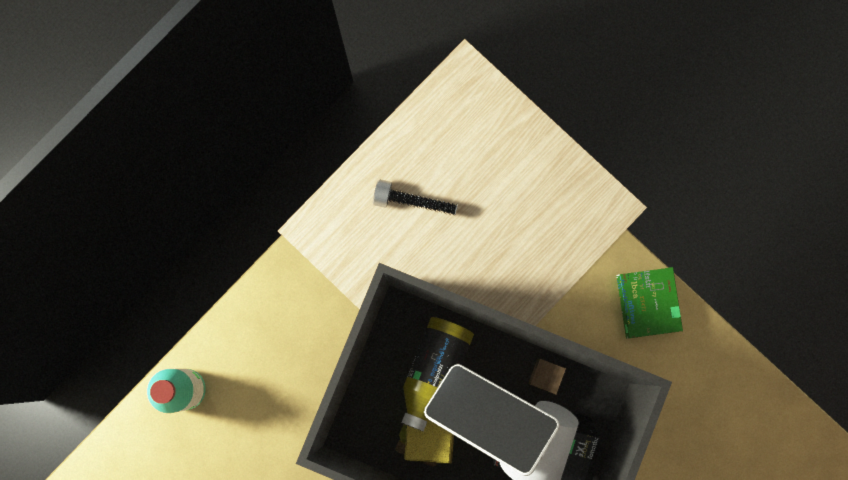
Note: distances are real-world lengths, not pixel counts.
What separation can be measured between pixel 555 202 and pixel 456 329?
0.28 metres

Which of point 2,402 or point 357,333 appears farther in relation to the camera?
point 2,402

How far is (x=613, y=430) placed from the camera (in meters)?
1.55

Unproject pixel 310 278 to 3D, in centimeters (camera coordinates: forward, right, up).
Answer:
(159.6, -16.0, -5.4)

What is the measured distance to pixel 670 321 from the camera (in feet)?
5.11

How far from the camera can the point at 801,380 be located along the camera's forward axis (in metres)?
2.46

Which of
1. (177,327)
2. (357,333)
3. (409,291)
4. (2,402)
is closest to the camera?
(357,333)

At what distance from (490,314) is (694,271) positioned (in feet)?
4.02

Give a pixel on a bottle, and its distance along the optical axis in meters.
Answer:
(433, 366), 1.431 meters

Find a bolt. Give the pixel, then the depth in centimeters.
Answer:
(389,194), 157.9 centimeters

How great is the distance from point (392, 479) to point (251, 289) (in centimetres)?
33.1

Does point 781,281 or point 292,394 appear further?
point 781,281

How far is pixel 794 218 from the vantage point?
8.187 ft

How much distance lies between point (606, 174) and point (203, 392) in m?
0.64

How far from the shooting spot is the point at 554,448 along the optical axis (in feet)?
4.47

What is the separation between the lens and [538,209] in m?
1.60

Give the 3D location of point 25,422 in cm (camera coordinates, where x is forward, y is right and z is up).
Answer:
(245.3, -86.1, -39.4)

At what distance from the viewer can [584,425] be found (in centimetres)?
147.5

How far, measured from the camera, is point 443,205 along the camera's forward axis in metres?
1.58
